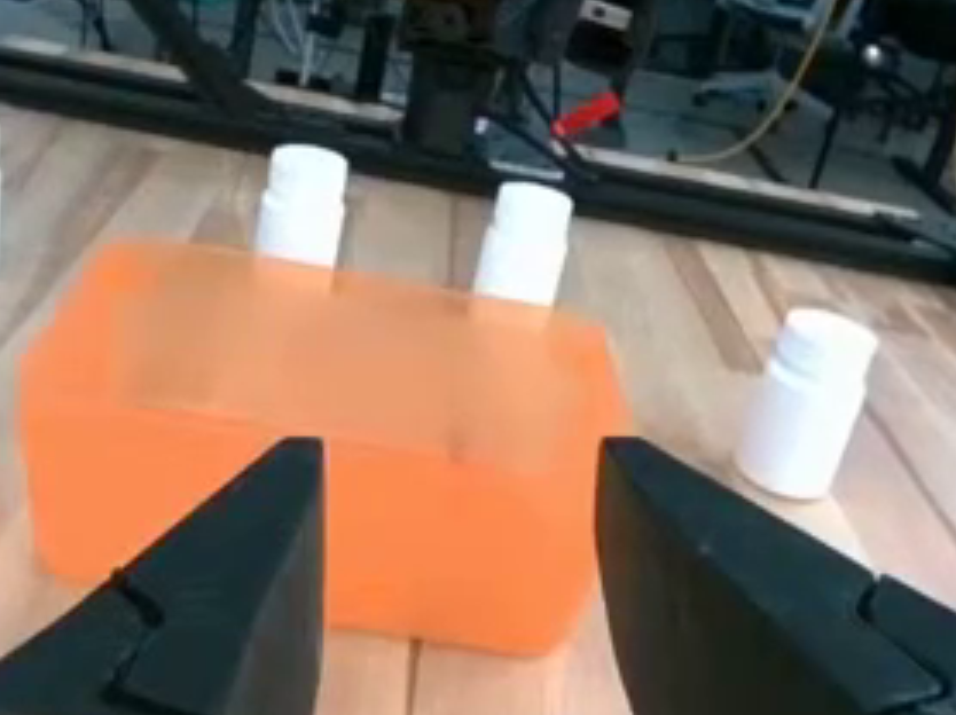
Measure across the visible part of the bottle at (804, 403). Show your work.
Physical span ≈ 4.1 cm
Edge pixels: (758, 386), (854, 423)
Apparent span = √((854 - 758)² + (423 - 386)²) = 103 px
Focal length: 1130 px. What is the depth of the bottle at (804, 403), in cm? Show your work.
Depth = focal length · physical span / apparent span = 1130 · 4.1 / 103 = 45.0 cm
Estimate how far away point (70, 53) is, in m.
0.824
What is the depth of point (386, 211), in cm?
69.8
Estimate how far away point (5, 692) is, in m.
0.060
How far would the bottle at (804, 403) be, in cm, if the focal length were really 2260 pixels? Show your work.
Depth = focal length · physical span / apparent span = 2260 · 4.1 / 103 = 90.0 cm
